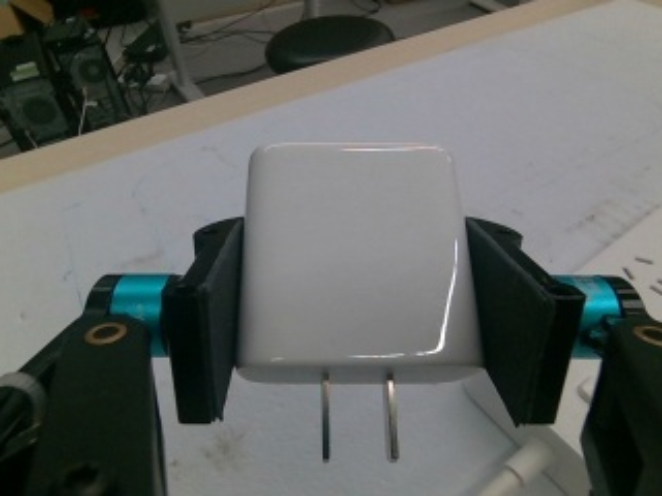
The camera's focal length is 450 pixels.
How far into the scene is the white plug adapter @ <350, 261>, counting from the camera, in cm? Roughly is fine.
8 centimetres
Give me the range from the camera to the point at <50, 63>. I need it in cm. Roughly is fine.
136 centimetres
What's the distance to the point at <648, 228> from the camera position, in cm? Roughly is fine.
25 centimetres
